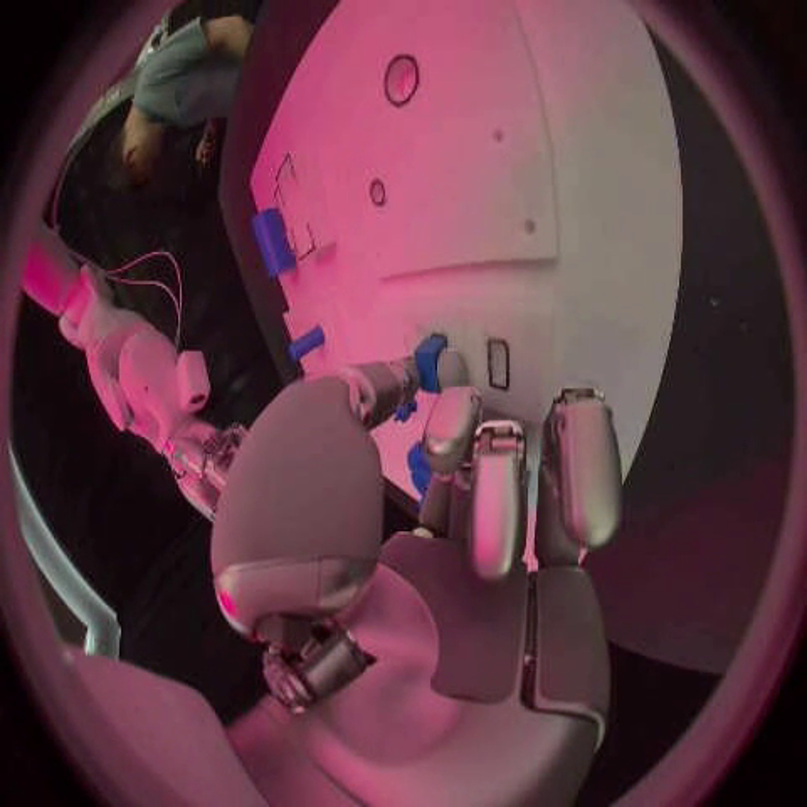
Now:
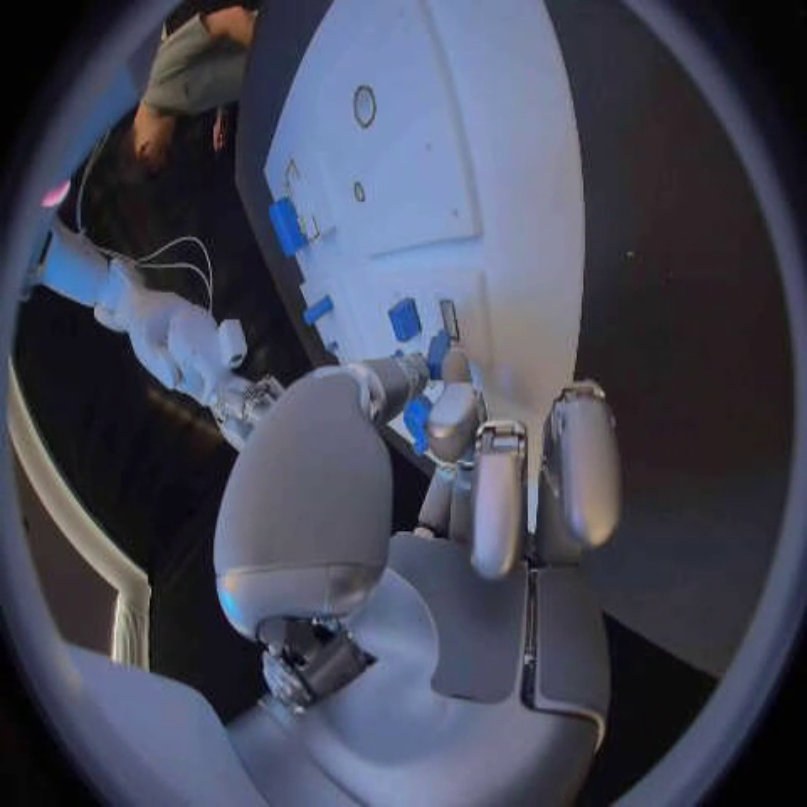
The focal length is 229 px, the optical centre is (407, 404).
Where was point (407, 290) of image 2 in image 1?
[436, 323]
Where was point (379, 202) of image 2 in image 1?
[407, 206]
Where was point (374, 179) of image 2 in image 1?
[403, 174]
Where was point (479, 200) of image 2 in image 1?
[558, 215]
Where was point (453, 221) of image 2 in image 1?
[522, 236]
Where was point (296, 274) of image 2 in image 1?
[280, 300]
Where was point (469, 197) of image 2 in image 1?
[549, 208]
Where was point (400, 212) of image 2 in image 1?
[441, 219]
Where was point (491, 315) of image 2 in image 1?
[555, 361]
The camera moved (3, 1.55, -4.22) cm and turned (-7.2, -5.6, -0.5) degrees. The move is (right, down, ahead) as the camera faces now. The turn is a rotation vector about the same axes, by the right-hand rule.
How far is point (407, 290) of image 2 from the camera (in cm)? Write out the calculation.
In image 1: (436, 323)
Lens distortion: too large to triangulate
Depth by eye ≈ 16.7 cm
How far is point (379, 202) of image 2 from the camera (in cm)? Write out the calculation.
In image 1: (407, 206)
Lens distortion: too large to triangulate
Depth by eye ≈ 13.3 cm
